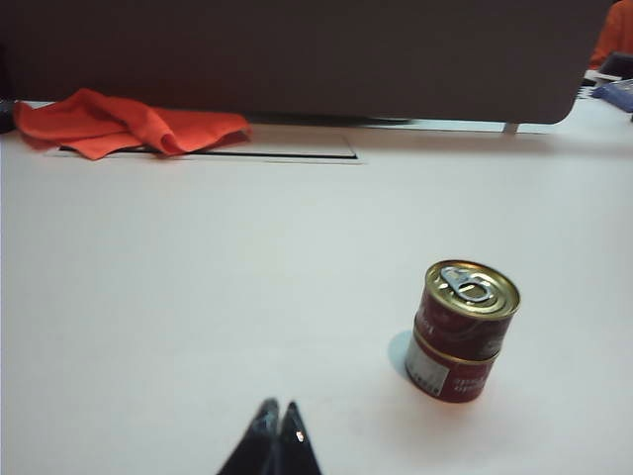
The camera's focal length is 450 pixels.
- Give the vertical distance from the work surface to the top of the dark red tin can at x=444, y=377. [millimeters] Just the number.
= 34
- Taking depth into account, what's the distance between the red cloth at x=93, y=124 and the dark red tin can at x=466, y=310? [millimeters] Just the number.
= 551
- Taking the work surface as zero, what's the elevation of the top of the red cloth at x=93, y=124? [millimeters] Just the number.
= 39
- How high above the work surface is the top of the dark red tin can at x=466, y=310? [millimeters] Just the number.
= 80
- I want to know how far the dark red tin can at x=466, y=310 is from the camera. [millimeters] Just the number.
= 243
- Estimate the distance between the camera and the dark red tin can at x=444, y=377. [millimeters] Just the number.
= 269
